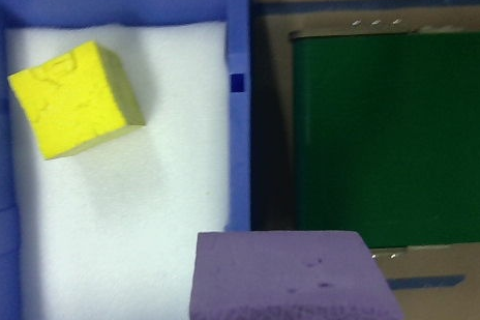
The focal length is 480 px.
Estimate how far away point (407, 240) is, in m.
0.334
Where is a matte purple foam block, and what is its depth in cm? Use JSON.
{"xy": [295, 311], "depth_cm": 12.6}
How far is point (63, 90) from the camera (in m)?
0.308
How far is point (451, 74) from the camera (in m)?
0.324
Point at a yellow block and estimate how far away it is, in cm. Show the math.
Pixel: (77, 98)
Edge pixels: (58, 57), (96, 143)
Apparent span = sqrt((96 - 58)^2 + (143 - 57)^2) = 94 px
True span ≈ 5.9 cm
Distance from the camera = focal length * true span / apparent span = 480 * 5.9 / 94 = 30.1 cm
